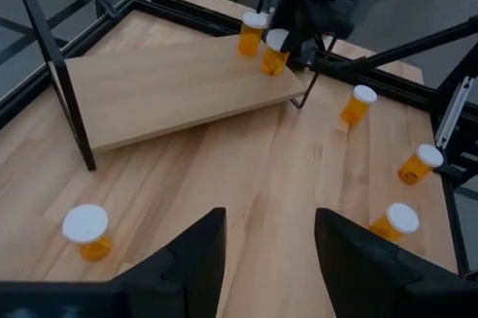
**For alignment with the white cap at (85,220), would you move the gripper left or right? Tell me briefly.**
Confirmed: left.

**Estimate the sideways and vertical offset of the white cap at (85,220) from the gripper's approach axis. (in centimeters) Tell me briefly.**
Shift 18.4 cm to the left and 11.0 cm down.

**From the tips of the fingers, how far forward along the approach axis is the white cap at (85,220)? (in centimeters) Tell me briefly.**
20.1 cm more.

